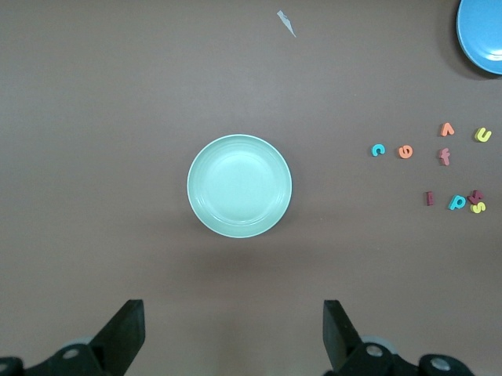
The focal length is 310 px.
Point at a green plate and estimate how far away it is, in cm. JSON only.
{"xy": [239, 176], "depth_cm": 58.9}
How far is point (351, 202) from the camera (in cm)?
60.6
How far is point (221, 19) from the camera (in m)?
0.551
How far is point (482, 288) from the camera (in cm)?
63.7
